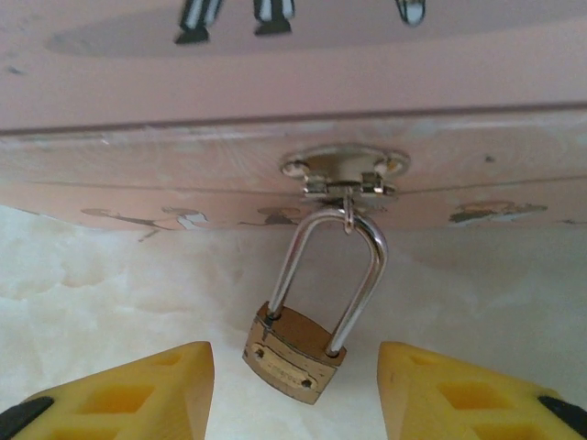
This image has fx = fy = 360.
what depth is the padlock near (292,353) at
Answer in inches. Approximately 4.3 inches.
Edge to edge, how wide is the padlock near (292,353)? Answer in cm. I'd say 2.5 centimetres.
